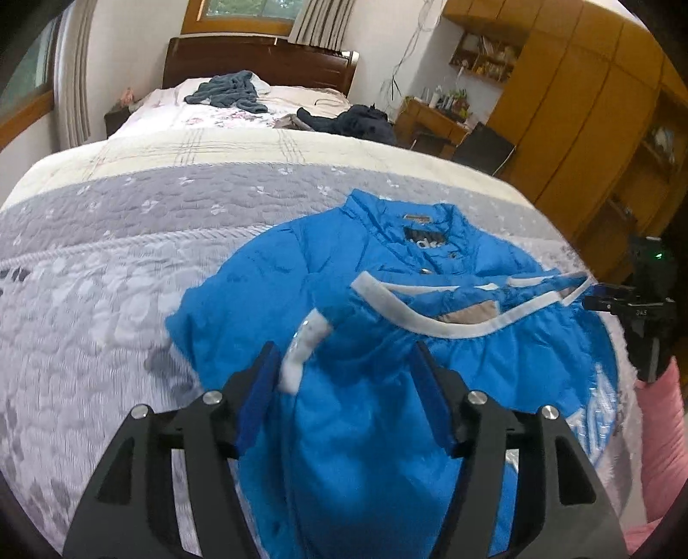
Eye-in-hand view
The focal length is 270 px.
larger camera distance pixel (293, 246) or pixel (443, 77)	pixel (443, 77)
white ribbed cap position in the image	no white ribbed cap in this image
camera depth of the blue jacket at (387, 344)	4.8in
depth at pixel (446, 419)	2.8in
